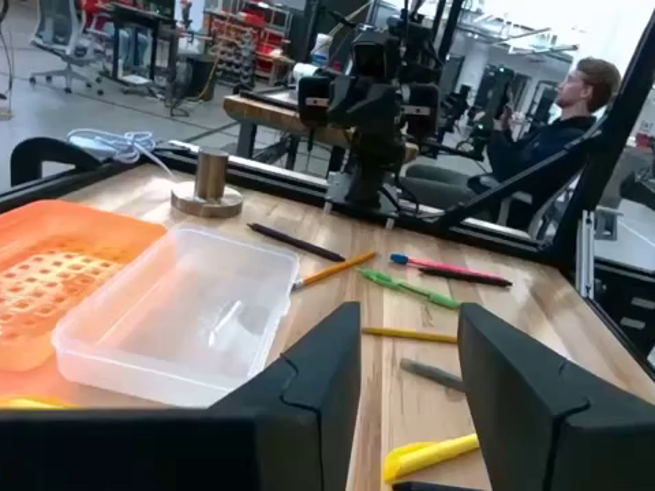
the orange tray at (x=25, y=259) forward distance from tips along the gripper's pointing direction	0.274 m
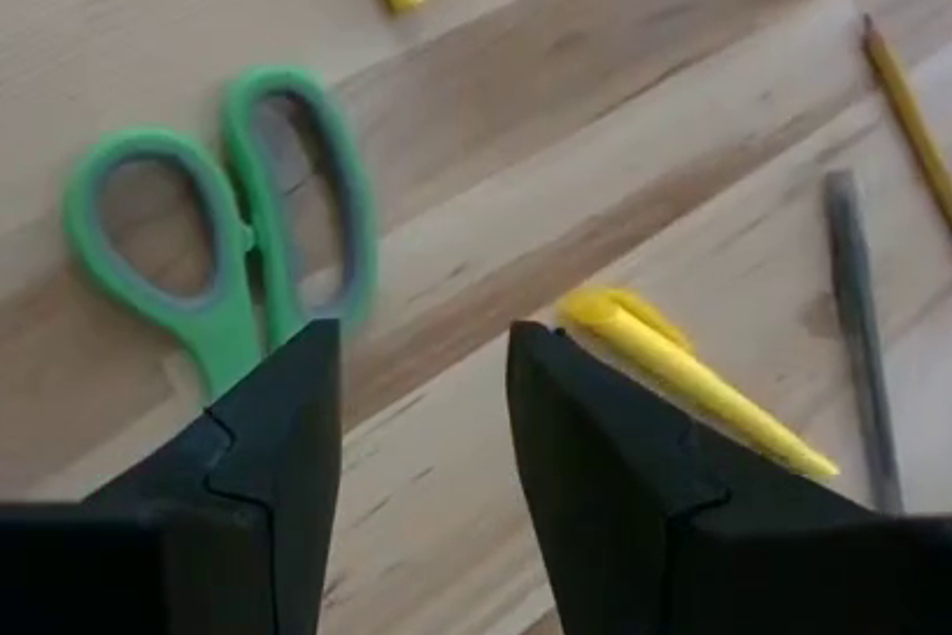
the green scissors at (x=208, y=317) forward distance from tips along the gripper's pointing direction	0.069 m
